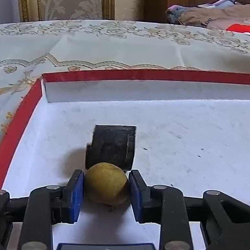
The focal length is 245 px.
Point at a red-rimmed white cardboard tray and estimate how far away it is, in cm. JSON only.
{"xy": [17, 122], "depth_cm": 18.9}
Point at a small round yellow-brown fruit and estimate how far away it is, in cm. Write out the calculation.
Location: (107, 183)
Endpoints: (106, 162), (106, 205)
Span in the image = 205 - 162 = 43 px
Real span: about 2.6 cm
Distance from the camera = focal length * real span / span in the image = 245 * 2.6 / 43 = 14.8 cm
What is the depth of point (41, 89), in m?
0.239
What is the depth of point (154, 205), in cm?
10.1
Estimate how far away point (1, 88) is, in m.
0.295
